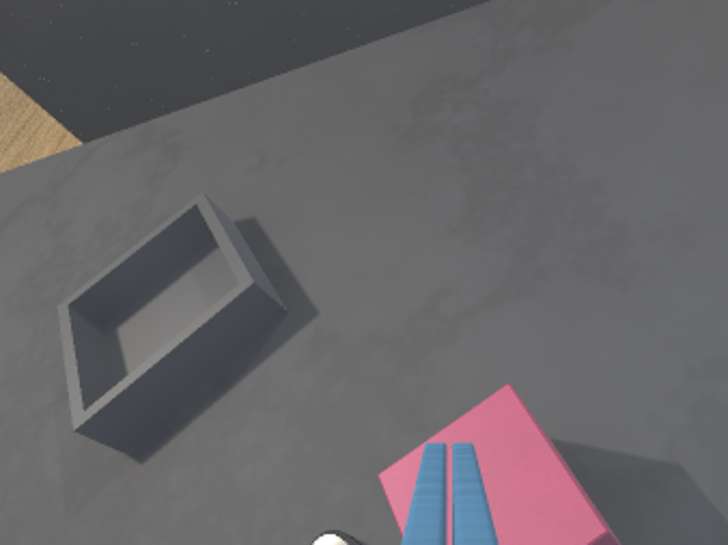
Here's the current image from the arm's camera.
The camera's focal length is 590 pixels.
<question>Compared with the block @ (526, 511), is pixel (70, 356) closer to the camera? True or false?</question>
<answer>False</answer>
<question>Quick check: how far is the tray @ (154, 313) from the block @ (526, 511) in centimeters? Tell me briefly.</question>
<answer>Around 26.2 centimetres.</answer>
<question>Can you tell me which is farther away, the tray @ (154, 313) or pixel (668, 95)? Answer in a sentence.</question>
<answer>The farther one is the tray @ (154, 313).</answer>
